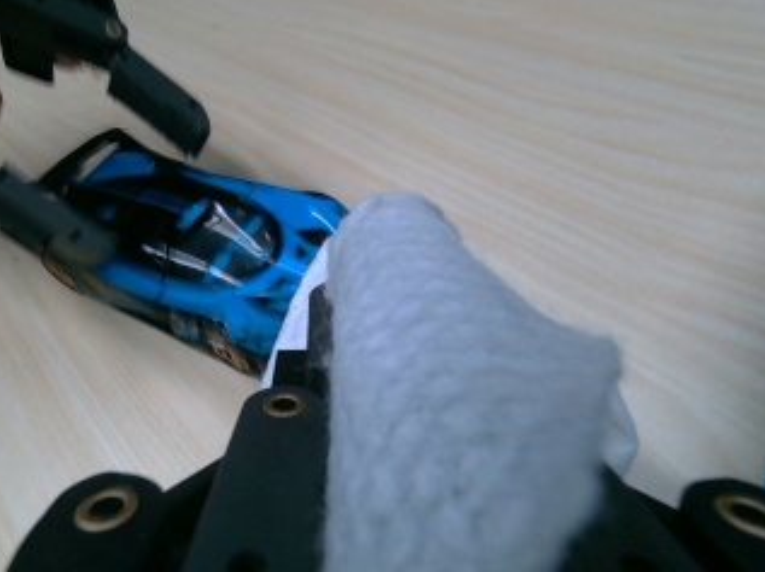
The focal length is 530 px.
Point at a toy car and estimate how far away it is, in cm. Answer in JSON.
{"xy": [220, 237], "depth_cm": 18.7}
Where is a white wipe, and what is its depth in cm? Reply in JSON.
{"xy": [474, 397], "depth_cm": 6.8}
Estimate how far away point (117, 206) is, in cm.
20.6
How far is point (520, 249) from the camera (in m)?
0.186
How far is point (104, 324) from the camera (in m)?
0.207
